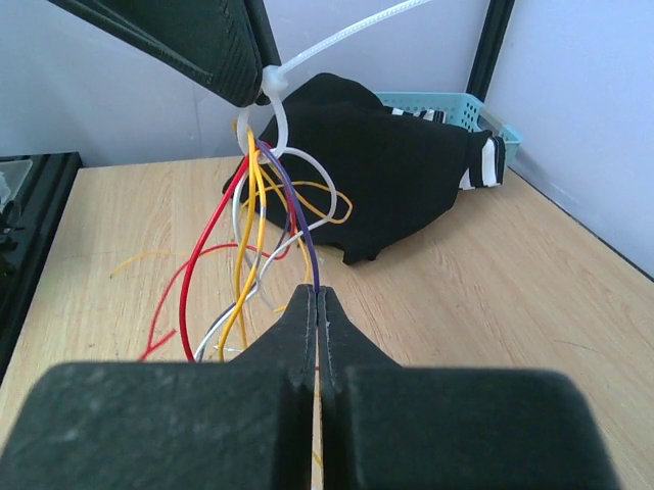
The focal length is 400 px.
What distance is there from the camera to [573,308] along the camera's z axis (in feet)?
1.471

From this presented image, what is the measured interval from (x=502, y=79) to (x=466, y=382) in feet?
2.732

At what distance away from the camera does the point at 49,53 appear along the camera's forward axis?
565mm

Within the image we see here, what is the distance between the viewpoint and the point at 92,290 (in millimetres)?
429

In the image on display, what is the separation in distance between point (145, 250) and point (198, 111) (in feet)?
0.990

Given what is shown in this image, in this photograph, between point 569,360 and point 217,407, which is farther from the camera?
point 569,360

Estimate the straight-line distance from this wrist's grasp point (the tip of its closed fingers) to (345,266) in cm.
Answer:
33.4

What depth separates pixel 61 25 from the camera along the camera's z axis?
0.549 meters

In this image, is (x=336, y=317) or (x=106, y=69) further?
(x=106, y=69)

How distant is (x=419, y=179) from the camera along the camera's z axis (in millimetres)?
523

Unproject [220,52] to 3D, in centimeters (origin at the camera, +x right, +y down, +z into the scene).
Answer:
(-3.1, -5.6, 11.4)

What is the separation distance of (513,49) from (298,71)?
37.9 centimetres

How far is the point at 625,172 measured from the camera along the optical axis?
21.23 inches

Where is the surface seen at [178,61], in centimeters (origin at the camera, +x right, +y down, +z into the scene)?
(-4.4, -5.4, 11.7)

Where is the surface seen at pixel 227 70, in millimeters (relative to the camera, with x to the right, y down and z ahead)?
(-29, -51, 116)

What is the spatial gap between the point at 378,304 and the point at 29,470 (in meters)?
0.419

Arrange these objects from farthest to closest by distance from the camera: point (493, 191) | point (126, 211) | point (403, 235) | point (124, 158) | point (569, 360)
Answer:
point (124, 158), point (493, 191), point (126, 211), point (403, 235), point (569, 360)

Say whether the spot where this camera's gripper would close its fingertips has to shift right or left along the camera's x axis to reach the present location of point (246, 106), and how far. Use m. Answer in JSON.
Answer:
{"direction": "left", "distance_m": 0.020}

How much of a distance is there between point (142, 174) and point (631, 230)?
0.712 meters

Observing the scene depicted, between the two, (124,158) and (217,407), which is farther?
(124,158)

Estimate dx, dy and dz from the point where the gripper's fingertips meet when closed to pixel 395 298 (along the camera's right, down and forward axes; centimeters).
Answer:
(8.0, 3.9, 29.7)

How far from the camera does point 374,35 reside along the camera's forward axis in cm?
67.8

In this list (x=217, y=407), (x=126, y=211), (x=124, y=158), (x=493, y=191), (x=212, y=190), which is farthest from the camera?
(x=124, y=158)

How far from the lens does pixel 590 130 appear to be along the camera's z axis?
22.89 inches

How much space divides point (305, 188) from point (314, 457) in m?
0.471

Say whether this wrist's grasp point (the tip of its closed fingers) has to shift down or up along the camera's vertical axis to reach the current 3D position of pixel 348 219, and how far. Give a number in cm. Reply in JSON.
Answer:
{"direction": "up", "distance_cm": 5.2}

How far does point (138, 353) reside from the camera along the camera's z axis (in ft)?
1.219
